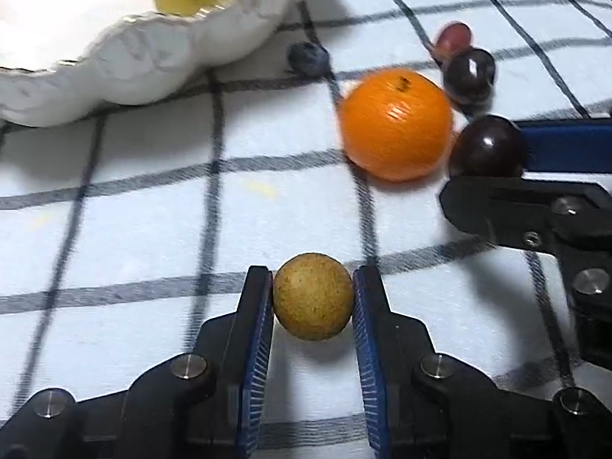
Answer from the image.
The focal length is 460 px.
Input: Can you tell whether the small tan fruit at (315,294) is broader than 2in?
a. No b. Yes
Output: a.
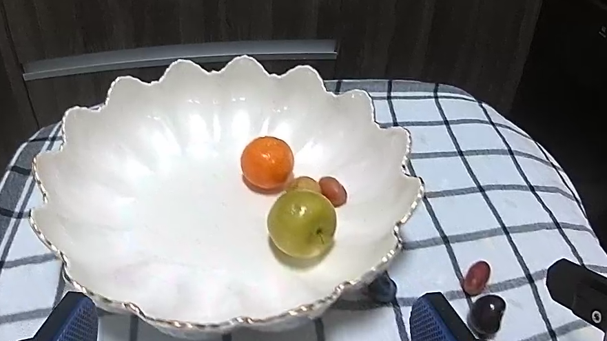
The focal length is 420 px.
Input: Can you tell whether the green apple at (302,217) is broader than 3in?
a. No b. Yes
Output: a.
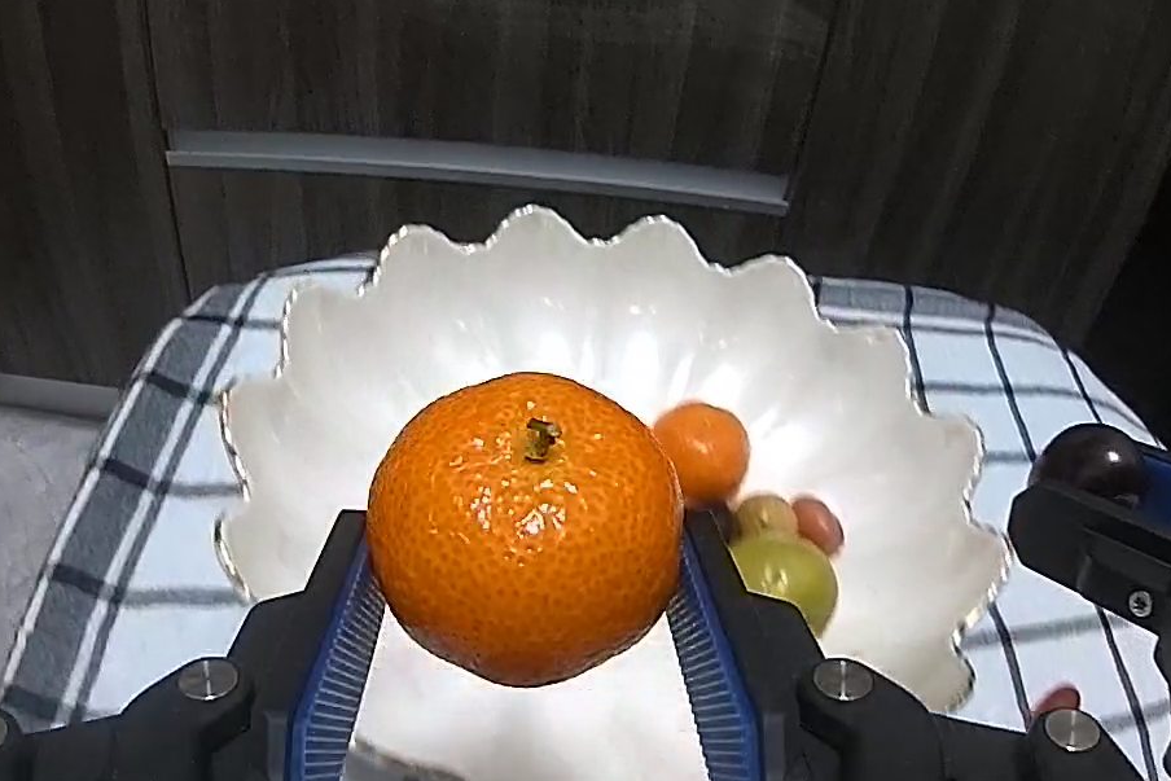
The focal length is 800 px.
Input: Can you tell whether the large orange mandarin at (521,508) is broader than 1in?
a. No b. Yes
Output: b.
